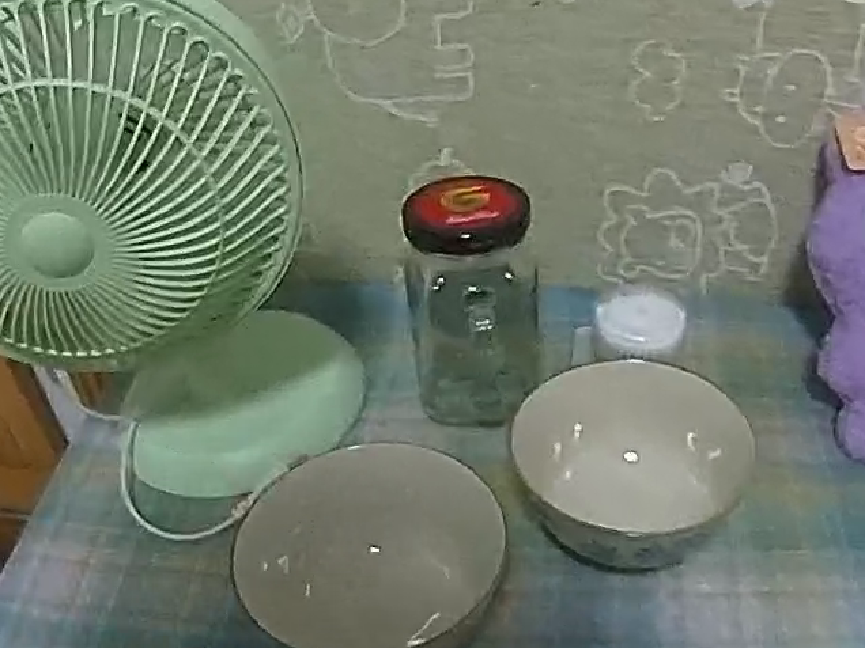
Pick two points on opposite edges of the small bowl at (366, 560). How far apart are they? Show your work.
Actual span: about 12.0 cm
Opposite edges: (257, 502), (487, 604)
Apparent span = sqrt((487 - 257)^2 + (604 - 502)^2) = 252 px
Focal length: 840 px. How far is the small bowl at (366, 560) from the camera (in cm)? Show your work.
Depth = focal length * actual span / apparent span = 840 * 12.0 / 252 = 40.0 cm
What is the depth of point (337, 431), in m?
0.510
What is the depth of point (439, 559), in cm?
40.9
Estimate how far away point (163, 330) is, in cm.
36.2
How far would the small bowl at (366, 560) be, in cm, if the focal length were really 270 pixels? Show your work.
Depth = focal length * actual span / apparent span = 270 * 12.0 / 252 = 12.9 cm
